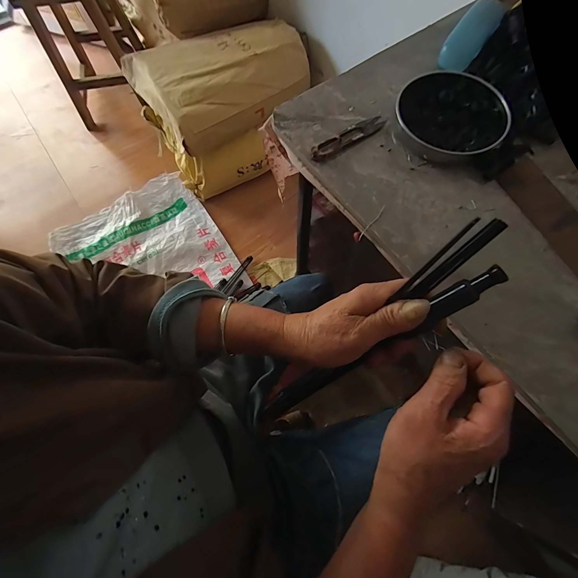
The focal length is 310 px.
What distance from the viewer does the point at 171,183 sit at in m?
1.334

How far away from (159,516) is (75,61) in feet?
8.970

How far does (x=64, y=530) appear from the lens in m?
0.155

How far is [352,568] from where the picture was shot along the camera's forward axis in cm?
21.5

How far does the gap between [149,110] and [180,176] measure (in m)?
0.267

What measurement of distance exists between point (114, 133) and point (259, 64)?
0.917m

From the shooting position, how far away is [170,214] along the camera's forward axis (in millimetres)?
1310

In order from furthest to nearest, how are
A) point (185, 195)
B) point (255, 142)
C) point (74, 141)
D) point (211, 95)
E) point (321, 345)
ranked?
point (74, 141) → point (185, 195) → point (255, 142) → point (211, 95) → point (321, 345)

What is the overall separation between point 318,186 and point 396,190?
0.100 metres

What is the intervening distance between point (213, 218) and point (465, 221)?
1.085 metres

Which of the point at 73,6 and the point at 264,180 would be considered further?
the point at 73,6

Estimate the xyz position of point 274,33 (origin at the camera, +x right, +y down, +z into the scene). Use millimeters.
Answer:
(-55, -960, 1157)

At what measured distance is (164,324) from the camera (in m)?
0.265

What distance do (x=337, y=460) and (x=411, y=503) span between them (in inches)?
10.79

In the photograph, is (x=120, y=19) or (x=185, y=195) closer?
(x=185, y=195)

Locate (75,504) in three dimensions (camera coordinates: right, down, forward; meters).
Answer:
(-0.114, 0.115, 0.165)

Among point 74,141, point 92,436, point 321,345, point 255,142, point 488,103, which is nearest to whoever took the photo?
point 92,436

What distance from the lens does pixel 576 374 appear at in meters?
0.312

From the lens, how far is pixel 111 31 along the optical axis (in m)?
1.481

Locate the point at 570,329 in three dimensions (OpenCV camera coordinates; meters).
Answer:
(0.300, 0.043, 0.328)

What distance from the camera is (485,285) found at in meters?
0.212

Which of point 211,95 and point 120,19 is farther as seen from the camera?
point 120,19

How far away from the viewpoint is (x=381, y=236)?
1.213 feet
